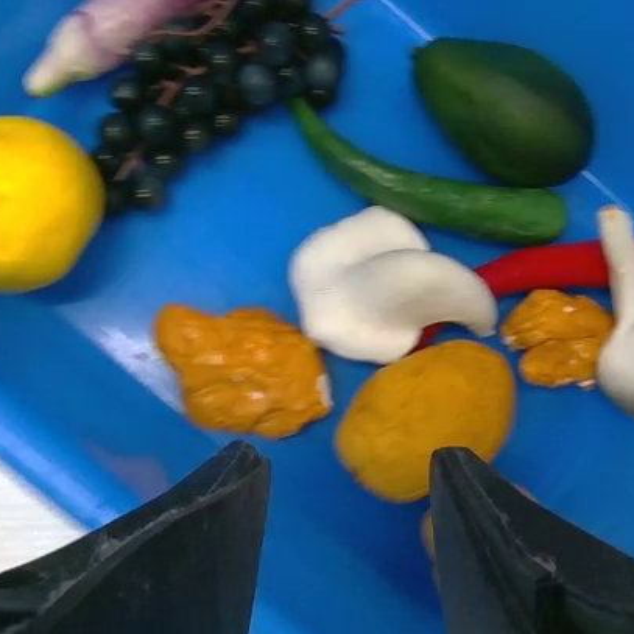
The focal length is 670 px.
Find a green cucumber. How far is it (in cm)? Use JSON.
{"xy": [488, 212], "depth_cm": 32.6}
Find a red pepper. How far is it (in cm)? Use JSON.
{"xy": [553, 267], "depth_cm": 33.0}
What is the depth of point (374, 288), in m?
0.31
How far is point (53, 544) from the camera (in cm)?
31.6
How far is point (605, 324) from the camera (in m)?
0.34
